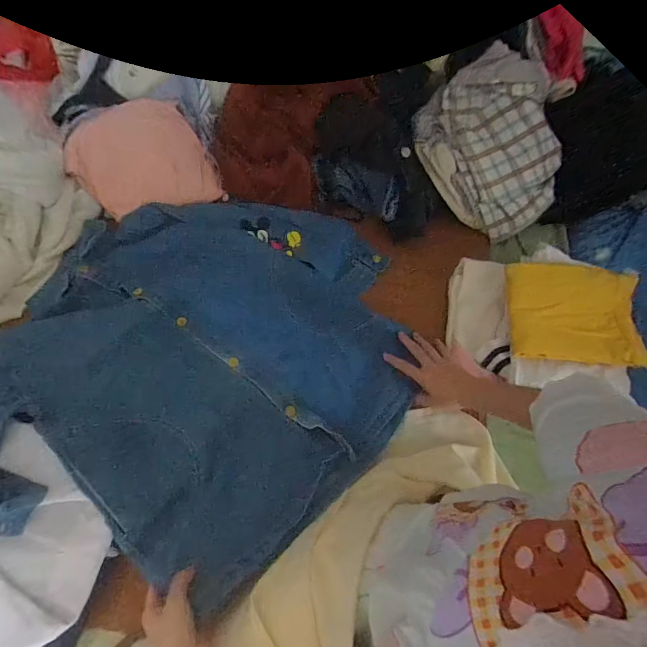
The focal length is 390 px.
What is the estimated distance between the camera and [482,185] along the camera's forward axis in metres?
0.72

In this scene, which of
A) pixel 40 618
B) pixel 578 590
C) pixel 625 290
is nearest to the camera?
pixel 578 590

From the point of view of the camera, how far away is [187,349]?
0.67m

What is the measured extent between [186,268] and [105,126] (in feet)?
1.06

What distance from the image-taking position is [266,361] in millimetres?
658

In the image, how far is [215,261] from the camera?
728 mm

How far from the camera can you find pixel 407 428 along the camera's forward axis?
2.013 ft

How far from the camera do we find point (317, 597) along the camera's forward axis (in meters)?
0.42

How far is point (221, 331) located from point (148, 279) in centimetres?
17.3

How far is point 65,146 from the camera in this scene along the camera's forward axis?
28.60 inches

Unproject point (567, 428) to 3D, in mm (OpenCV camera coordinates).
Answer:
(194, 83, 311)

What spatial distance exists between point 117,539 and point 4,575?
5.22 inches

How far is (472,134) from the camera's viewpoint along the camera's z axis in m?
0.71

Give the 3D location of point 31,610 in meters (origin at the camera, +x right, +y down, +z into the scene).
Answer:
(-0.357, 0.351, 0.478)

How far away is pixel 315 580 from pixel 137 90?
0.93 m

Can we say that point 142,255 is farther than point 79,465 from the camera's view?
Yes

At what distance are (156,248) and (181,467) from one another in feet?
1.33

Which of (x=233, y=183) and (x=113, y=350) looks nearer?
(x=113, y=350)

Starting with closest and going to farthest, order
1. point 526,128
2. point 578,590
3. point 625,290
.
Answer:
point 578,590 < point 625,290 < point 526,128

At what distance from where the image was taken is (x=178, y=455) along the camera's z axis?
56.9cm

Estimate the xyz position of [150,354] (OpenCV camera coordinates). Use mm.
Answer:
(-293, 52, 661)

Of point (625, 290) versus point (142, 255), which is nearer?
point (625, 290)
